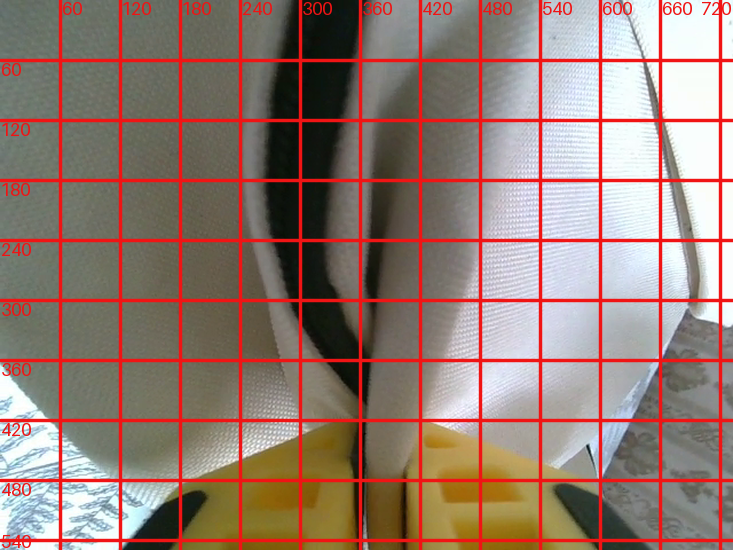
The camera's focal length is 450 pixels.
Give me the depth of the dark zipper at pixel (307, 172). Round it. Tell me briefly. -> That's 8 cm.
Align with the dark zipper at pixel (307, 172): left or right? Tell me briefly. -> Easy: left.
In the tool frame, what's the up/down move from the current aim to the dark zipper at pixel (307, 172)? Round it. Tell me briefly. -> Moving 5 cm up aligns it.
